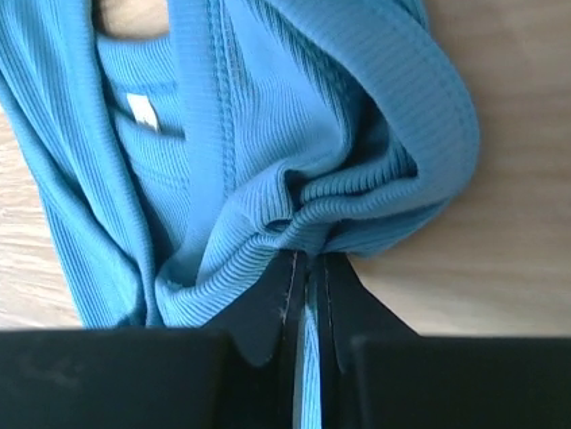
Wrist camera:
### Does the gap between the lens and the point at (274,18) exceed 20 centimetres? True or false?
false

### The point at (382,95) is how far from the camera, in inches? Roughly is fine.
roughly 4 inches

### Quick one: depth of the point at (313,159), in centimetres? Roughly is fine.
roughly 12 centimetres

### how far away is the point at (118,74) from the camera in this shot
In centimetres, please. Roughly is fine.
roughly 17 centimetres

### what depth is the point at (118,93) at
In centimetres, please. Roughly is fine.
roughly 18 centimetres

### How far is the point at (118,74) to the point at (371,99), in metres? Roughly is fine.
roughly 0.09 metres

